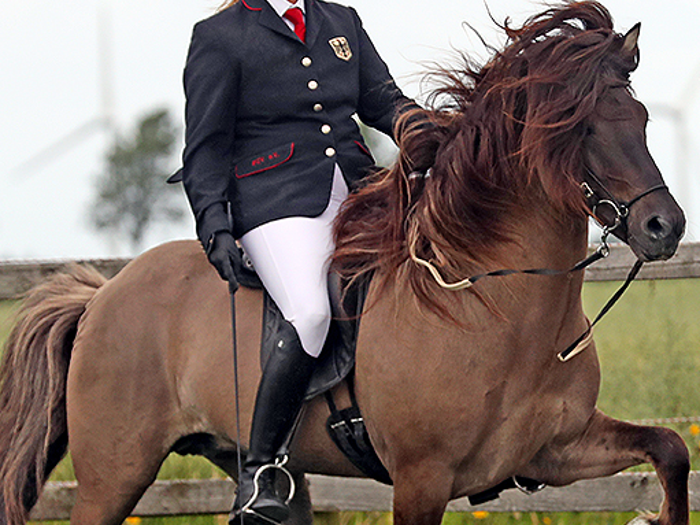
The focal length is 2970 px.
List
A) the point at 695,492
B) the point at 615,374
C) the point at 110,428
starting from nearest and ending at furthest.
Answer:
the point at 110,428 < the point at 695,492 < the point at 615,374

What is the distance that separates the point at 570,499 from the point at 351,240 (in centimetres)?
375

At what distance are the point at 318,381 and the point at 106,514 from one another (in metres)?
1.62

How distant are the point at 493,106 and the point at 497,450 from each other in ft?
3.52

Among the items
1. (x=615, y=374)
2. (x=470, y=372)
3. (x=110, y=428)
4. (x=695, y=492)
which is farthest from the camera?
(x=615, y=374)

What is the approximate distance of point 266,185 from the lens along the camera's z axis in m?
10.0

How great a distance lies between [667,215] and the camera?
8060mm

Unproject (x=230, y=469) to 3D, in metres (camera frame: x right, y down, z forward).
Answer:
(-0.46, 0.81, 11.59)

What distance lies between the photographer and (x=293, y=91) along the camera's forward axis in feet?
32.7

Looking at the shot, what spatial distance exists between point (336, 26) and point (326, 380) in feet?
4.29

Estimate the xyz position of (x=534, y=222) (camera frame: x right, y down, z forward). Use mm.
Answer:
(569, -122, 9140)

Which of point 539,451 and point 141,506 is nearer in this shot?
point 539,451

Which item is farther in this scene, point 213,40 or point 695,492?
point 695,492

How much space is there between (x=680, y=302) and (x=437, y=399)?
724 inches

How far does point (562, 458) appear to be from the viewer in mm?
9472

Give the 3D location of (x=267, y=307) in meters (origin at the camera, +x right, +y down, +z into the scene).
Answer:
(-0.27, 0.15, 9.93)

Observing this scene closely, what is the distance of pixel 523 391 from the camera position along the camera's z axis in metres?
9.18

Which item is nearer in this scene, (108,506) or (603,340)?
(108,506)

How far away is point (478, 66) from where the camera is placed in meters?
9.58

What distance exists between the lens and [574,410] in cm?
934

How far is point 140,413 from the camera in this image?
429 inches

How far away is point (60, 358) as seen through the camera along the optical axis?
1159 centimetres

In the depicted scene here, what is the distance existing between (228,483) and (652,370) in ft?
16.3
